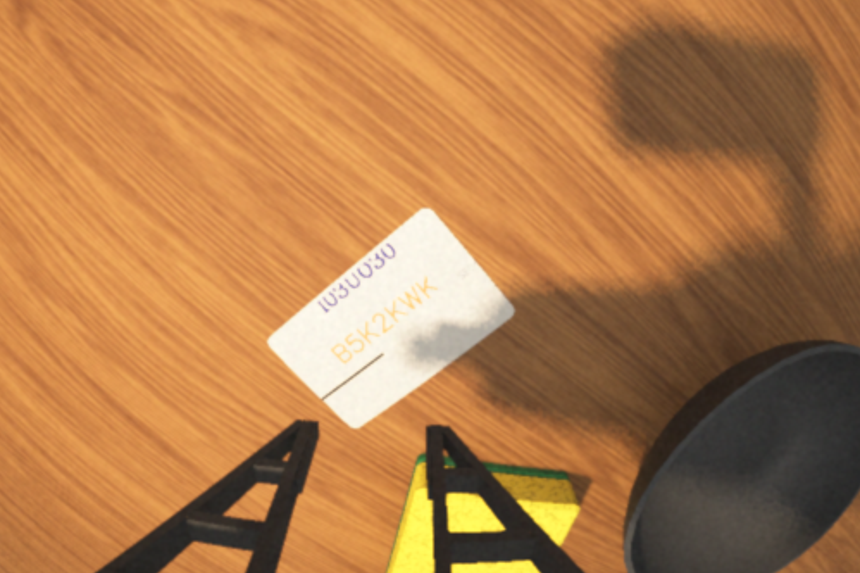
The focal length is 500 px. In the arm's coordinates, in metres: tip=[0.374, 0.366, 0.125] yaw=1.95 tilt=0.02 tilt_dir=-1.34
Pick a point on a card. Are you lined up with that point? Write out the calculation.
Card: pixel (392, 320)
Spot straight below the gripper: (395, 308)
Gap right in the image ≈ -0.001 m
Gap up in the image ≈ -0.006 m
Image right, in the arm's axes = (cos(yaw), sin(yaw)) = (cos(1.95), sin(1.95)) = (-0.370, 0.929)
Image up, in the arm's axes = (-sin(yaw), cos(yaw)) = (-0.929, -0.370)
Move = gap right × image right + gap up × image up = -0.001 × (-0.370, 0.929) + (-0.006) × (-0.929, -0.370) = (0.006, 0.001) m
Target = tip + move = (0.374, 0.366) + (0.006, 0.001) = (0.380, 0.367) m
Distance to move = √(0.006² + 0.001²) = 0.006 m
Lined up (within 0.02 m)? 0.006 < 0.02, so yes
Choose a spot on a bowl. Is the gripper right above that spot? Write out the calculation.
Bowl: pixel (755, 470)
Spot straight below the gripper: (395, 308)
Gap right in the image ≈ 0.189 m
Gap up in the image ≈ -0.095 m
Image right, in the arm's axes = (cos(yaw), sin(yaw)) = (cos(1.95), sin(1.95)) = (-0.370, 0.929)
Image up, in the arm's axes = (-sin(yaw), cos(yaw)) = (-0.929, -0.370)
Move = gap right × image right + gap up × image up = 0.189 × (-0.370, 0.929) + (-0.095) × (-0.929, -0.370) = (0.018, 0.211) m
Target = tip + move = (0.374, 0.366) + (0.018, 0.211) = (0.392, 0.577) m
Distance to move = √(0.018² + 0.211²) = 0.212 m
Lined up (within 0.02 m)? 0.212 ≥ 0.02, so no
